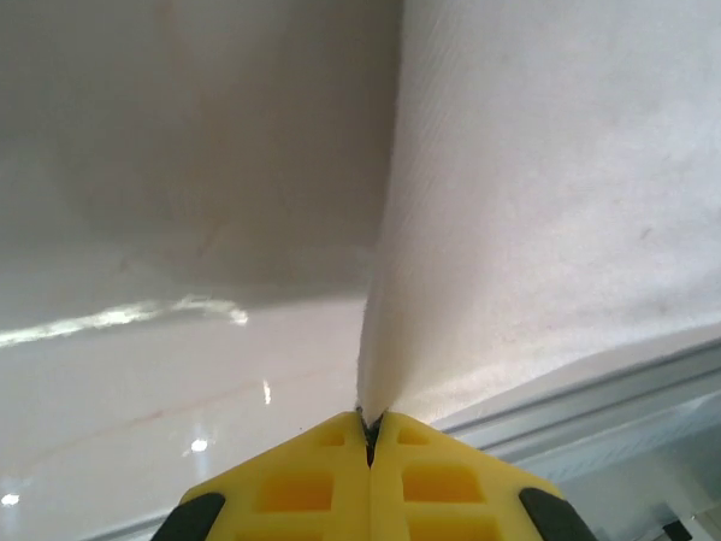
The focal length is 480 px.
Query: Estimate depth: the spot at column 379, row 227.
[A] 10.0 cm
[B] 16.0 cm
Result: A
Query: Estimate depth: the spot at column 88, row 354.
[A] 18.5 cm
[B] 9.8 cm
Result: B
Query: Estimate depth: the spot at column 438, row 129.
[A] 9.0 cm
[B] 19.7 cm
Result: A
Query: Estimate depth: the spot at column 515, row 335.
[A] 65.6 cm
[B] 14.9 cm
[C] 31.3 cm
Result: B
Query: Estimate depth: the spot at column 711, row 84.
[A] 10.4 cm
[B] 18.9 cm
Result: A
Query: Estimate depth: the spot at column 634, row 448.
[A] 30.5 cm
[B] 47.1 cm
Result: A
